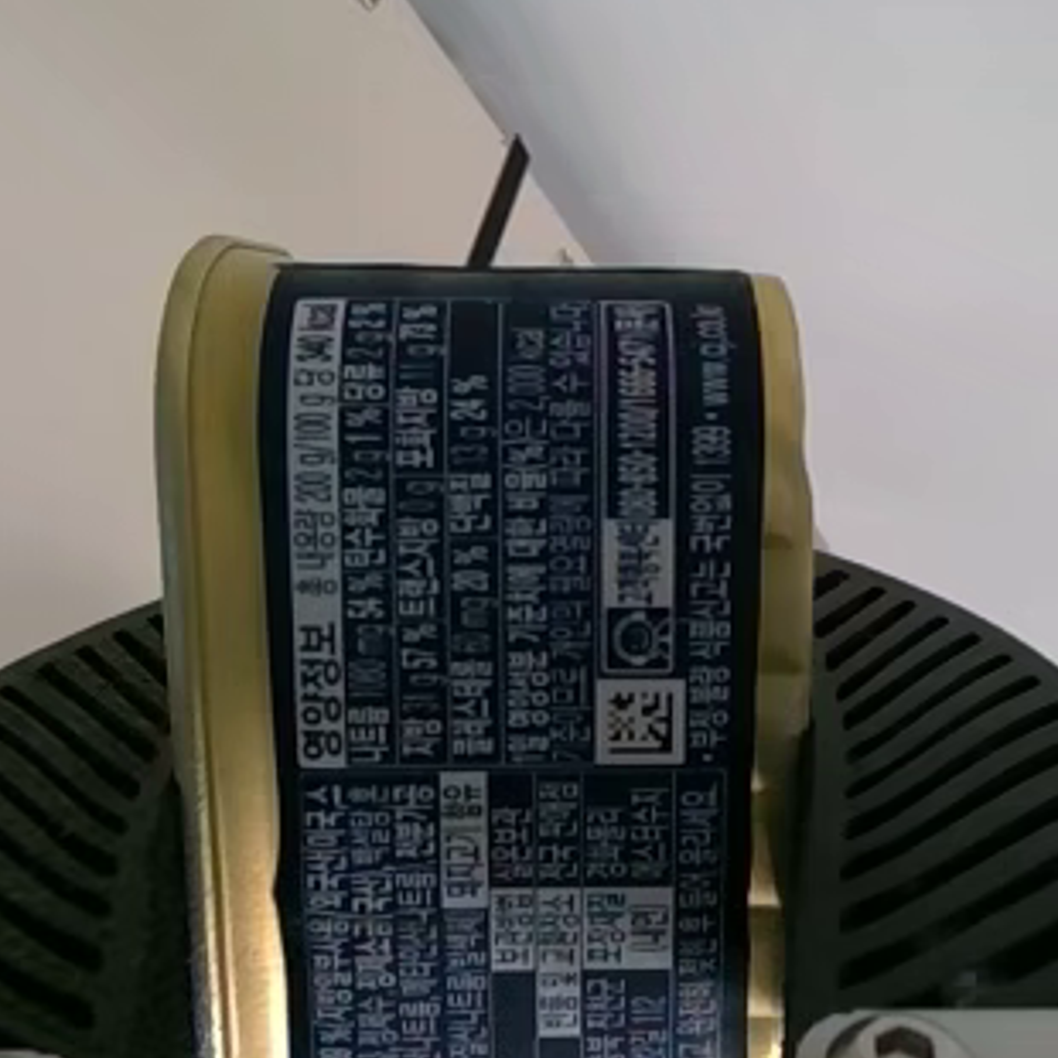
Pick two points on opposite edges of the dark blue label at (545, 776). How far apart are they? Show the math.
True span ≈ 3.5 cm
Opposite edges: (281, 776), (749, 776)
Apparent span = 749 - 281 = 468 px
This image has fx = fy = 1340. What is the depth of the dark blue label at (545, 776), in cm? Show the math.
Depth = focal length × true span / apparent span = 1340 × 3.5 / 468 = 10.0 cm
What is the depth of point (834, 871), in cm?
8.9
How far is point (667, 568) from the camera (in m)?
0.100
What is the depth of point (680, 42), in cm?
71.7
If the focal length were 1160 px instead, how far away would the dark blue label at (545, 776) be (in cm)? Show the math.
Depth = focal length × true span / apparent span = 1160 × 3.5 / 468 = 8.7 cm
